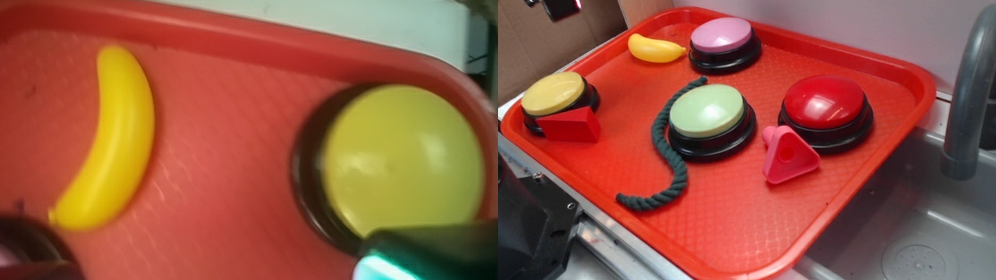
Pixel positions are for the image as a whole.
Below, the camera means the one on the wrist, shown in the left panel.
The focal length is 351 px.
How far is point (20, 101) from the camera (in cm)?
17.2
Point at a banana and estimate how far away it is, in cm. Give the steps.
Position in the image: (110, 148)
Edges: (85, 230), (137, 62)
Size in pixels = sqrt((137 - 85)**2 + (230 - 62)**2) = 176 px
True size ~ 8.2 cm
Depth = focal length * true size / size in pixels = 351 * 8.2 / 176 = 16.4 cm
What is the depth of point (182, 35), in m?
0.168
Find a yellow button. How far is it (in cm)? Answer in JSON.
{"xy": [400, 160], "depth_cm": 13.7}
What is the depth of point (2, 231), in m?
0.158
